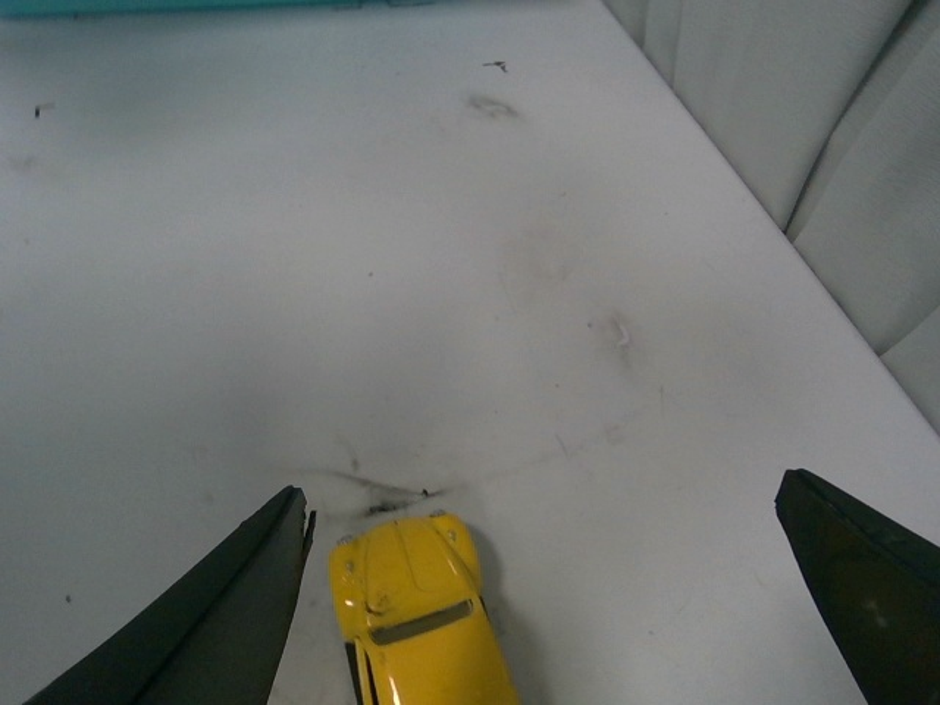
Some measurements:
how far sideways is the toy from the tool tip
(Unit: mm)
left: 23 mm
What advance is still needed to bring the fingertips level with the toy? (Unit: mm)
31 mm
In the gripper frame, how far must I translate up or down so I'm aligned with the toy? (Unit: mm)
down: 70 mm
